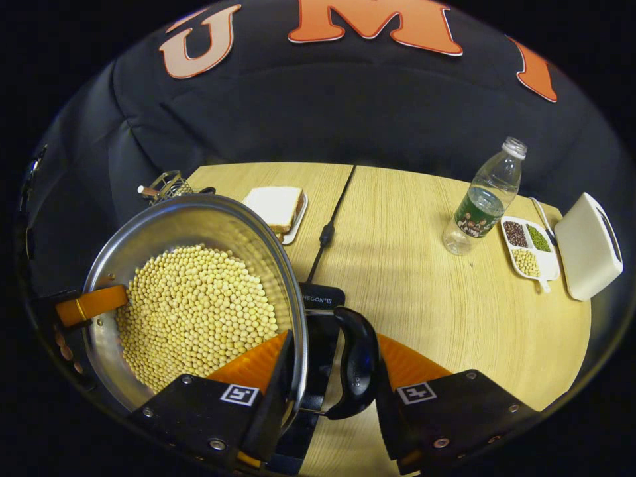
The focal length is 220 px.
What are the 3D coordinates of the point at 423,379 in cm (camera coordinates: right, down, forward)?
(4.8, 7.4, 6.9)

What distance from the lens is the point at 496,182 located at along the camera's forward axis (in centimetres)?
18.6

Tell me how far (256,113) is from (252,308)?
57.0 cm

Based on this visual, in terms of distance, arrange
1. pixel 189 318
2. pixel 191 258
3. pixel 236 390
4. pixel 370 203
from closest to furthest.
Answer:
pixel 236 390
pixel 189 318
pixel 191 258
pixel 370 203

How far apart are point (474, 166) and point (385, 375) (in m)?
0.62

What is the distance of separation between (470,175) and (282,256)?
60.5cm

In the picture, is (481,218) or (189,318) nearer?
(189,318)

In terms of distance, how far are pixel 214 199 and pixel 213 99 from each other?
554mm

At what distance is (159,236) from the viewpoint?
0.628ft

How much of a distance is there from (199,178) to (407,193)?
0.60 metres

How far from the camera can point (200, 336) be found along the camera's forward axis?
0.514 ft

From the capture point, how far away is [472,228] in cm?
25.5

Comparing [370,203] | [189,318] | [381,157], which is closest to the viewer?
[189,318]

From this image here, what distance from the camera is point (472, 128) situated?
35.9 centimetres

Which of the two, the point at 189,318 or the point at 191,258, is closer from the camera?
the point at 189,318

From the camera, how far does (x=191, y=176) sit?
0.60m

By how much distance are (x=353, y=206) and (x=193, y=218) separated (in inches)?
11.92

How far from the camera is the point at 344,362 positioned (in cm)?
10.1

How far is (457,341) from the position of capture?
0.22m

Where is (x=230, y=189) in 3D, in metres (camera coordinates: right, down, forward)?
(-0.226, -0.145, 0.503)

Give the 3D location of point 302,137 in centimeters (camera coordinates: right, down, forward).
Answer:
(-4.5, -31.8, 52.9)

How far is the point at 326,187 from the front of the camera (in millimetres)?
460

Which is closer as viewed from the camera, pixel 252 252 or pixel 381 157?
pixel 252 252
